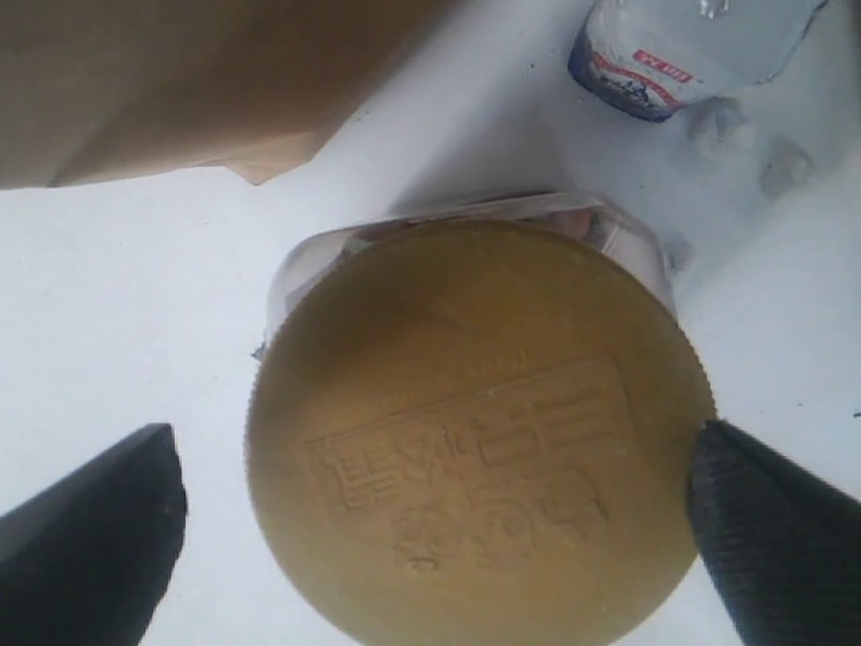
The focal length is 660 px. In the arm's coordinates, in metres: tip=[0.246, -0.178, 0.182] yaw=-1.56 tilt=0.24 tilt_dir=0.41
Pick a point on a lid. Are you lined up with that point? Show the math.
Lid: pixel (471, 431)
Going straight down, the gripper lands at: (437, 469)
Error right in the image: about 0.006 m
Error up in the image: about 0.008 m
Image right, in the arm's axes = (cos(yaw), sin(yaw)) = (cos(-1.56), sin(-1.56)) = (0.011, -1.000)
Image up, in the arm's axes = (-sin(yaw), cos(yaw)) = (1.000, 0.011)
Move = error right * image right + error up * image up = 0.006 * (0.011, -1.000) + 0.008 * (1.000, 0.011) = (0.008, -0.006) m
New position = tip + move = (0.246, -0.178) + (0.008, -0.006) = (0.254, -0.184) m
Length of the move = sqrt(0.008^2 + (-0.006)^2) = 0.010 m
Lined up (within 0.02 m)? 0.010 < 0.02, so yes
